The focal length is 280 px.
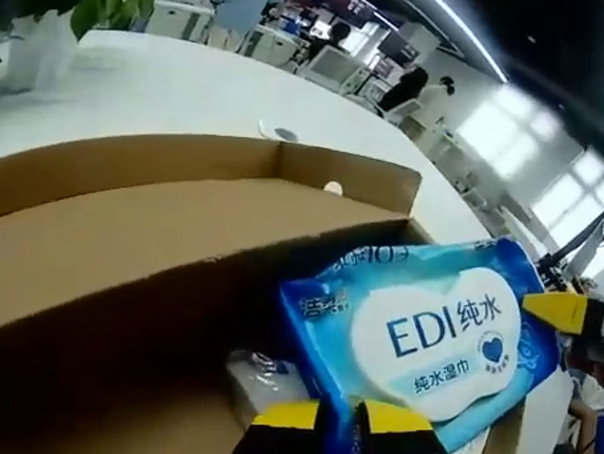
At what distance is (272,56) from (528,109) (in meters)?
3.980

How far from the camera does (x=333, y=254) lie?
0.494 feet

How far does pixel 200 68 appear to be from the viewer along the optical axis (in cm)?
50.9

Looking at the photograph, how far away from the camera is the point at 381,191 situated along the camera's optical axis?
215mm

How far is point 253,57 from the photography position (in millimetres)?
2438

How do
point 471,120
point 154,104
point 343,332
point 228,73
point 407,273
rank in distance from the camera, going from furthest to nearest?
point 471,120 > point 228,73 > point 154,104 > point 407,273 > point 343,332

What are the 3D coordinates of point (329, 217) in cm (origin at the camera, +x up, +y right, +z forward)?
(0.5, 1.5, 15.6)

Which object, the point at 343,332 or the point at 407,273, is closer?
the point at 343,332

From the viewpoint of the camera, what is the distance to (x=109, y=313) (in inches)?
2.92

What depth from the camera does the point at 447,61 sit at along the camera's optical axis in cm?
429.7

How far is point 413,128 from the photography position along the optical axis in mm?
3053

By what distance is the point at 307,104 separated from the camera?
62.5 centimetres

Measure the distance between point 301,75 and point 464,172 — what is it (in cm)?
273.9

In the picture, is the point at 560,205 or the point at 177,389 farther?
the point at 560,205

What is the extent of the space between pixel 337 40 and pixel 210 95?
2.415 metres

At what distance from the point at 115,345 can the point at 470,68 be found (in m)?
5.868

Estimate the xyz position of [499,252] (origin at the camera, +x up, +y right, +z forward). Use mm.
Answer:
(-13, 128, 149)

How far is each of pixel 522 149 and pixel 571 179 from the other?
0.943 metres

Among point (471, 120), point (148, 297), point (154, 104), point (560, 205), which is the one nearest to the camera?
point (148, 297)

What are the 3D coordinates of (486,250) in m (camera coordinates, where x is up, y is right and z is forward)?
(-0.012, 0.114, 0.148)

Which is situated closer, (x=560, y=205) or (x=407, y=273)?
(x=407, y=273)

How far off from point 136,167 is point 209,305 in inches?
5.58

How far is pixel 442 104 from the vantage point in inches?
114.54
